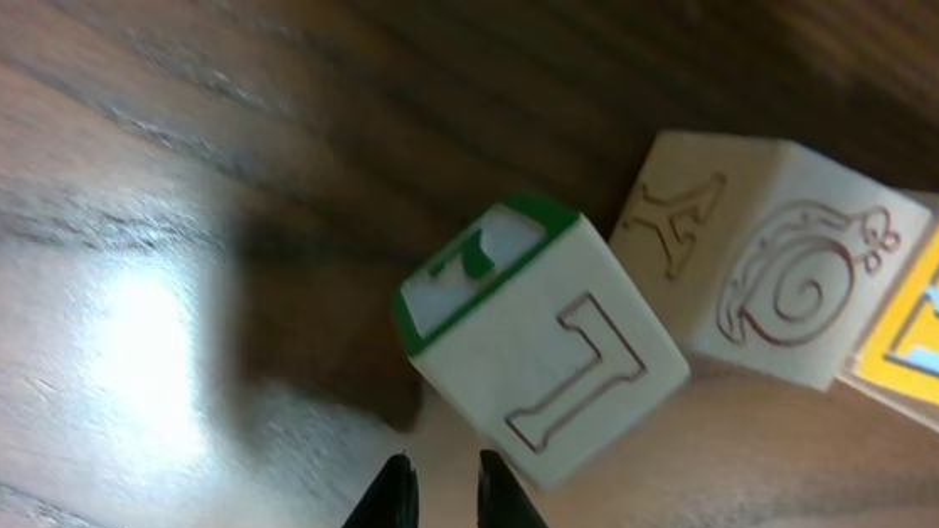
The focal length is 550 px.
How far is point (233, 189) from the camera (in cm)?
8.8
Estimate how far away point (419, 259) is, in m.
0.098
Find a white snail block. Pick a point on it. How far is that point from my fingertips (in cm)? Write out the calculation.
Where the fingertips would meet: pixel (434, 500), depth ~ 9.5 cm
White snail block: pixel (764, 241), depth ~ 7.4 cm
Forward = object depth - fingertip depth = 7.4 - 9.5 = -2.1 cm
Right of the fingertips ~ 4.5 cm
Down from the fingertips ~ -4.3 cm
Distance = sqrt(forward**2 + right**2 + down**2) = sqrt((-2.1)**2 + 4.5**2 + (-4.3)**2) = 6.6 cm
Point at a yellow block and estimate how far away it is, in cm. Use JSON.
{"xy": [921, 350], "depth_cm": 8.4}
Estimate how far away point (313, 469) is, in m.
0.107
